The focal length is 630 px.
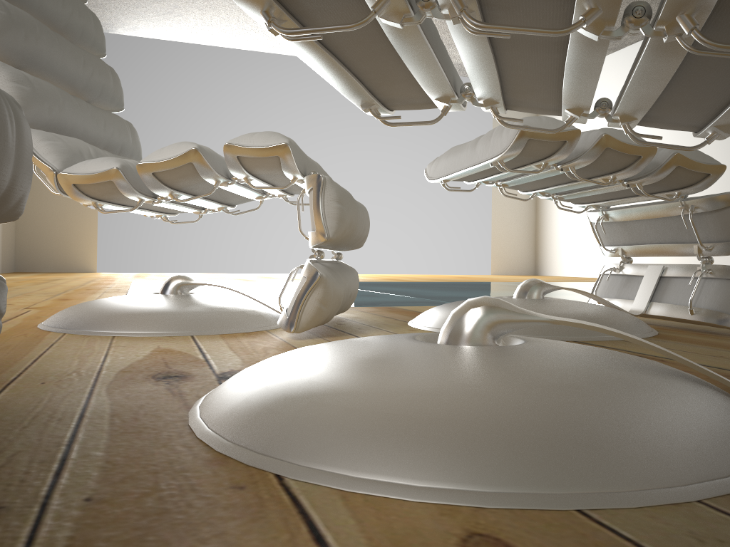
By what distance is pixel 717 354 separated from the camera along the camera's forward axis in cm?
103

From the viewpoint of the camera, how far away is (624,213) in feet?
5.21

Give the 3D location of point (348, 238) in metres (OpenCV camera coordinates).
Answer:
(-0.03, -0.03, 1.31)

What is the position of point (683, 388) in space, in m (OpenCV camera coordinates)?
(0.26, 0.11, 0.52)

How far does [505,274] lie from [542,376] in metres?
7.67

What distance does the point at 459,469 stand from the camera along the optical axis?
0.39 m

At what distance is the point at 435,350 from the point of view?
22.6 inches

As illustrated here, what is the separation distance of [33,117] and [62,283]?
253 centimetres

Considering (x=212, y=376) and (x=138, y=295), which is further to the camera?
(x=138, y=295)

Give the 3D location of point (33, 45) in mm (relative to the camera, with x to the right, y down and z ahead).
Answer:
(-688, -434, 1313)

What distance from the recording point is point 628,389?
1.60ft

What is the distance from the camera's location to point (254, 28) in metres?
6.28

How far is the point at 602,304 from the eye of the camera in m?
1.52

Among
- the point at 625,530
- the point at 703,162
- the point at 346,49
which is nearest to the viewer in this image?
the point at 625,530

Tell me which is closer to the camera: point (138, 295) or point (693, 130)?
point (693, 130)

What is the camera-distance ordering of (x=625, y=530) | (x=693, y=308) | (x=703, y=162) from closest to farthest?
(x=625, y=530) → (x=703, y=162) → (x=693, y=308)

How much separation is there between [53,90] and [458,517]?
128 cm

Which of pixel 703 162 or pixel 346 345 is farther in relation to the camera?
pixel 703 162

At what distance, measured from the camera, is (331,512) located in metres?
0.36

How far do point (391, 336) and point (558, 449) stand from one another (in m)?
0.29

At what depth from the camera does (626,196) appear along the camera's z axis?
1.50 meters

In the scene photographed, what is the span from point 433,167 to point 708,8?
3.98 feet

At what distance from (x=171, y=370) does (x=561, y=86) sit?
1.92 feet
